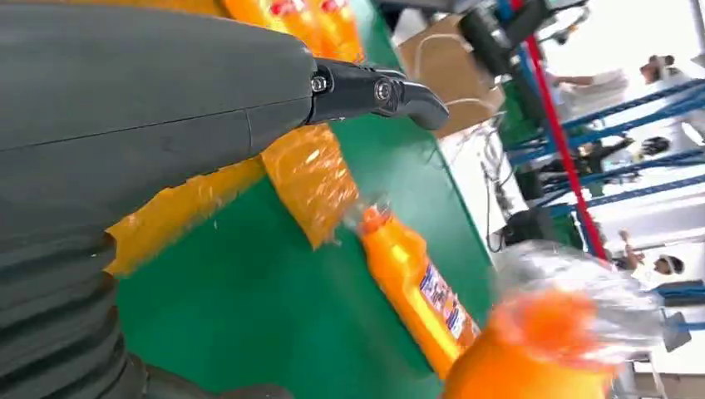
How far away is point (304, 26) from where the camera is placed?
0.413m

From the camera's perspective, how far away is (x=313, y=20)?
1.379 feet

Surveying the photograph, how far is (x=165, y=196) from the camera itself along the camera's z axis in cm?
28.7
